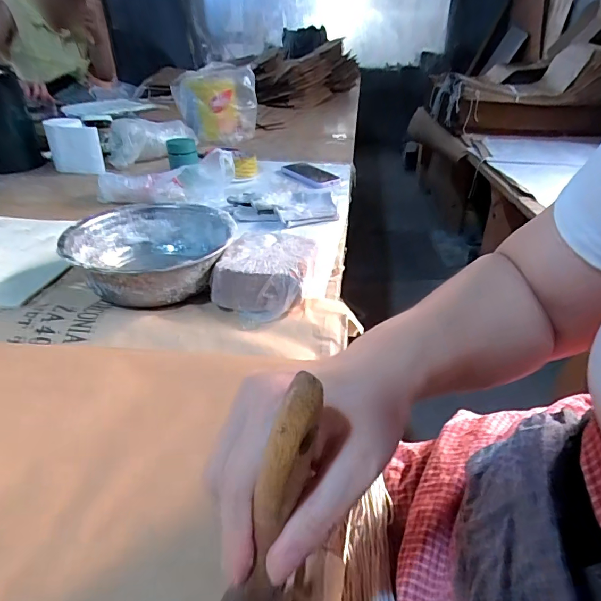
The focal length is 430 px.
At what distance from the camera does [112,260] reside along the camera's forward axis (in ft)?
2.107

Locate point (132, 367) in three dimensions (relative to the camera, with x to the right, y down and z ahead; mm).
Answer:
(-171, 68, 435)

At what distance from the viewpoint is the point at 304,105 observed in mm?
1805

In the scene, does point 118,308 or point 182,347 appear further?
point 118,308

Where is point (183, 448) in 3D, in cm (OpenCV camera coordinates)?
(-9.5, 12.0, 34.7)

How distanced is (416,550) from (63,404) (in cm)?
33.5

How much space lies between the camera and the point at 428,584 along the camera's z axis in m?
0.340

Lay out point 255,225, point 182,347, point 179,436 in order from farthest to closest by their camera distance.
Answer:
1. point 255,225
2. point 182,347
3. point 179,436

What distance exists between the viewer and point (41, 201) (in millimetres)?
929

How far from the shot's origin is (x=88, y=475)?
329 millimetres

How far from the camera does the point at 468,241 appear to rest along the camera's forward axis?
220.7cm

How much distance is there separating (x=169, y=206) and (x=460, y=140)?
64.94 inches

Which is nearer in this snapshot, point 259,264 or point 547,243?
point 547,243

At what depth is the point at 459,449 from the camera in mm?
430

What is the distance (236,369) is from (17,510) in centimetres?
20.3

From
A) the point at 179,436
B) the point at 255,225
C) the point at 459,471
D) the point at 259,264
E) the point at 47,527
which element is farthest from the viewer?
the point at 255,225

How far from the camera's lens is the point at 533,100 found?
1.766 m

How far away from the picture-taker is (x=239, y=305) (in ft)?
1.743

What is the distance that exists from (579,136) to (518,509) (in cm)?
199.2

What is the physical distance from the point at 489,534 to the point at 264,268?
346 mm

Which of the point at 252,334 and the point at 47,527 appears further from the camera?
the point at 252,334

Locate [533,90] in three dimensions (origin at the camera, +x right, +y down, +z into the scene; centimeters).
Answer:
(105.5, -94.9, 193.3)

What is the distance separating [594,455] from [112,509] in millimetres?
316
